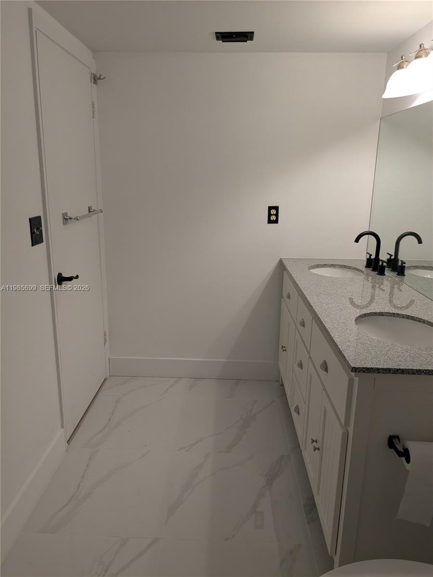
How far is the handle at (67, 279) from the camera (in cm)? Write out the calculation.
Edges: (56, 275), (78, 278)
Real size ≈ 11.5 cm
Size in the image = √((78 - 56)² + (278 - 275)²) = 22 px
Focal length ≈ 450 px
Depth = focal length × real size / size in the image = 450 × 11.5 / 22 = 235.2 cm
